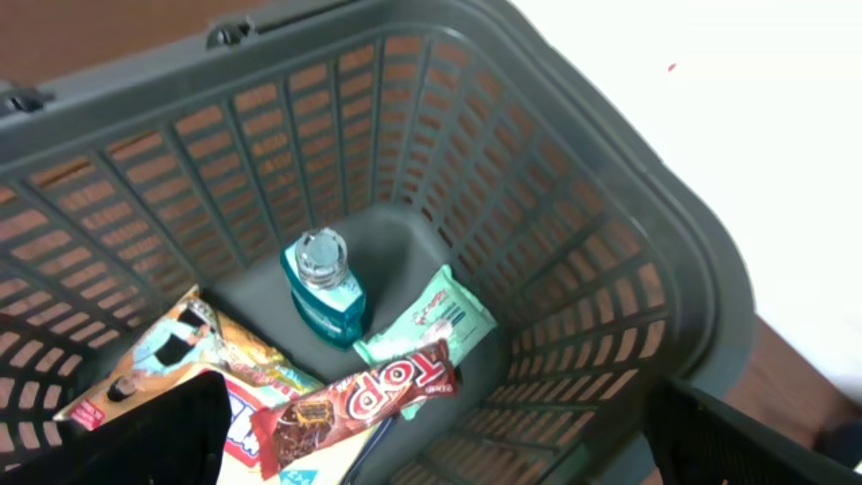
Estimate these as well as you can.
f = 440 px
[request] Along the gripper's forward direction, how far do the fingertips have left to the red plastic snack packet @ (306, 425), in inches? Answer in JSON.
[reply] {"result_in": 6.7}
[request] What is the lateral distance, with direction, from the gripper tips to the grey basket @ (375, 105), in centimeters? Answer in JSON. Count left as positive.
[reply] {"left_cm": 4.7}
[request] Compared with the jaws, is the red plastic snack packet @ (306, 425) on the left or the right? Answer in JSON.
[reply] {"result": "left"}
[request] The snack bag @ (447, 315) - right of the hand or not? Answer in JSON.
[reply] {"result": true}
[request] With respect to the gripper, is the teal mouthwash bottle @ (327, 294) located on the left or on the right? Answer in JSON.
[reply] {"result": "left"}
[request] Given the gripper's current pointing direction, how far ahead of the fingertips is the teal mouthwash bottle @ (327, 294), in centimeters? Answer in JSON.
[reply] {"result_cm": 18.3}
